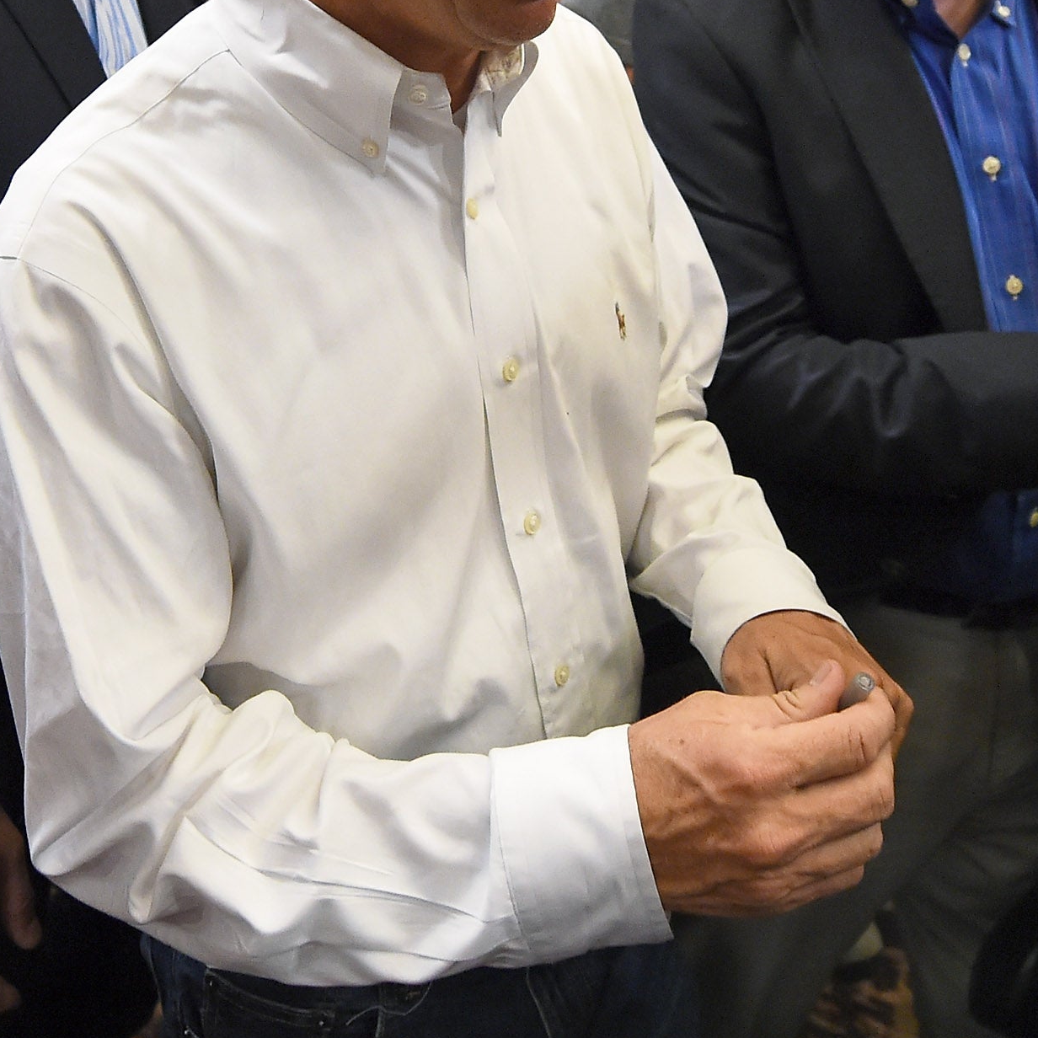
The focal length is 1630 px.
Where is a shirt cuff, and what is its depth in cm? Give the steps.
Pixel: (574, 848)
Endpoints: (556, 740), (591, 952)
Size in pixels = sqrt((591 - 556)^2 + (952 - 740)^2) = 215 px
Physical size: about 8.0 cm
Distance from the camera = focal length * physical size / size in pixels = 1630 * 8.0 / 215 = 60.7 cm
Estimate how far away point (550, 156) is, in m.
0.732
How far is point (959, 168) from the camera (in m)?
0.922
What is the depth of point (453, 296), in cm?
66.8
